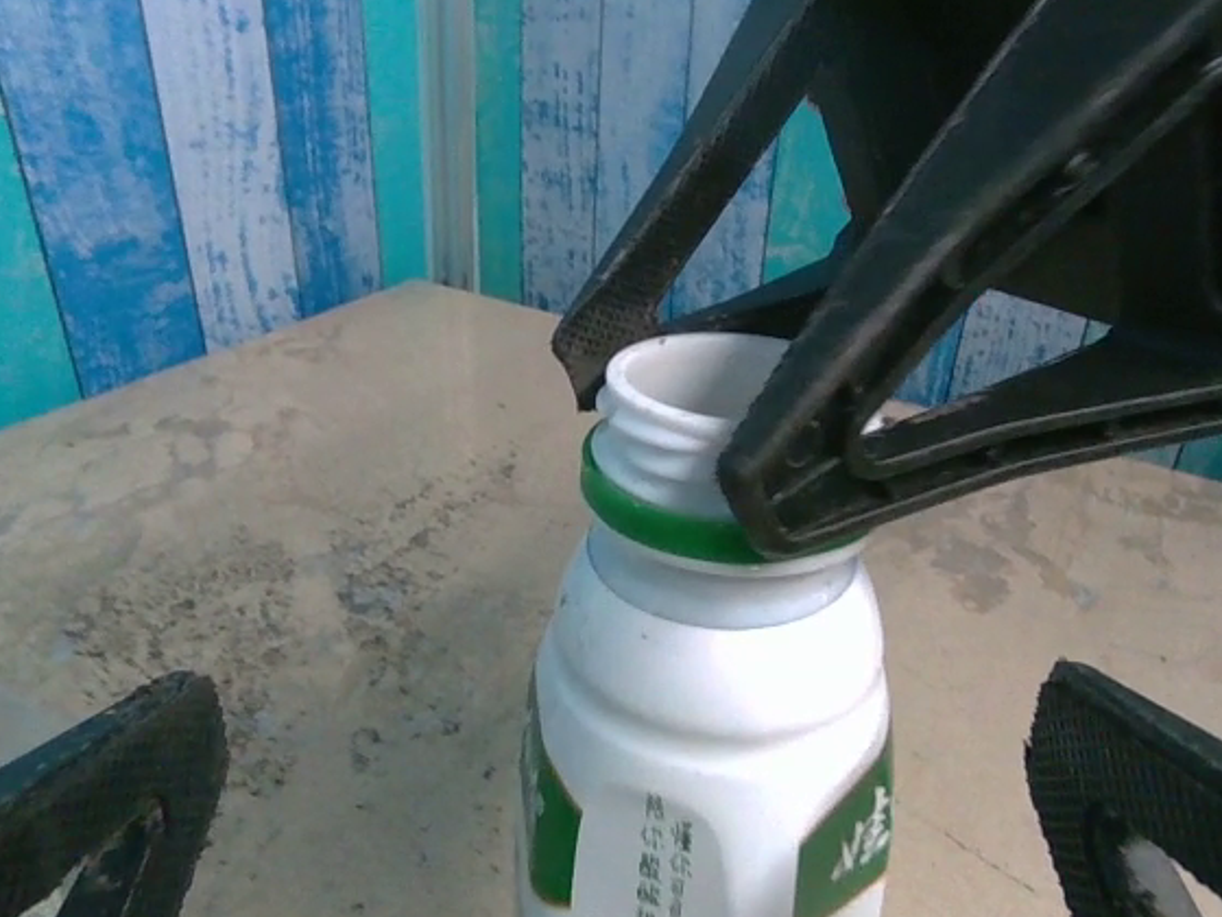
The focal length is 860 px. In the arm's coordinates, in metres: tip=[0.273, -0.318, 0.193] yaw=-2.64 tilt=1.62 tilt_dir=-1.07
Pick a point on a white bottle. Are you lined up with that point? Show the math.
White bottle: pixel (705, 771)
Spot straight below the gripper: (613, 908)
Error right in the image: about 0.010 m
Error up in the image: about 0.005 m
Image right, in the arm's axes = (cos(yaw), sin(yaw)) = (cos(-2.64), sin(-2.64)) = (-0.877, -0.481)
Image up, in the arm's axes = (-sin(yaw), cos(yaw)) = (0.481, -0.877)
Move = error right * image right + error up * image up = 0.010 * (-0.877, -0.481) + 0.005 * (0.481, -0.877) = (-0.006, -0.009) m
Target = tip + move = (0.273, -0.318) + (-0.006, -0.009) = (0.267, -0.327) m
Distance to move = sqrt((-0.006)^2 + (-0.009)^2) = 0.011 m
Lined up (within 0.02 m)? 0.011 < 0.02, so yes
